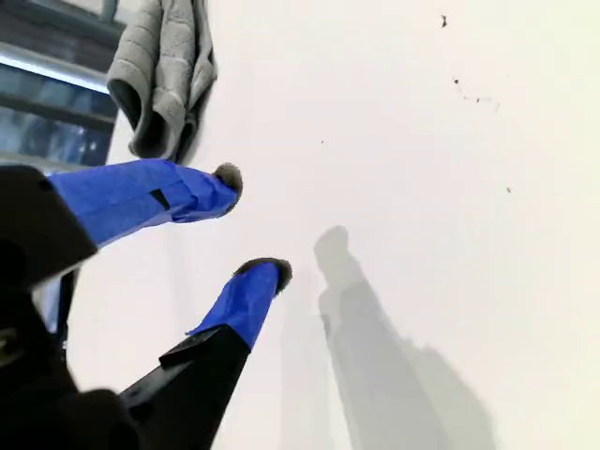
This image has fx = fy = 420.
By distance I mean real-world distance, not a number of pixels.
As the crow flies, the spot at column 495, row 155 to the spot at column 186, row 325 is 214 mm.
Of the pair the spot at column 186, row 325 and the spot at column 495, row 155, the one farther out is the spot at column 186, row 325.
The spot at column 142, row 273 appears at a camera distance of 372 mm.
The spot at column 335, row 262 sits 154 mm from the camera.
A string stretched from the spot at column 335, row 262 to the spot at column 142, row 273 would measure 267 mm.
